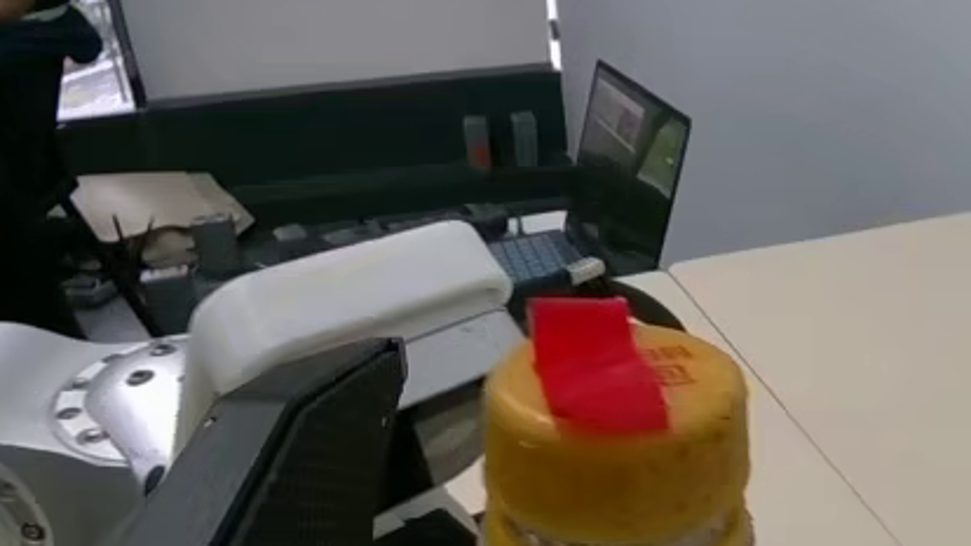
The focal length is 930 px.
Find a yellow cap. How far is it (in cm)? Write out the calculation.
Pixel: (575, 488)
Edges: (486, 471), (747, 471)
Apparent size = 747 - 486 = 261 px
Physical size ≈ 2.7 cm
Depth = focal length × physical size / apparent size = 930 × 2.7 / 261 = 9.6 cm
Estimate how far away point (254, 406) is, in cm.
7.6
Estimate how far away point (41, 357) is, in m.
0.224
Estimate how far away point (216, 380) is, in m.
0.116
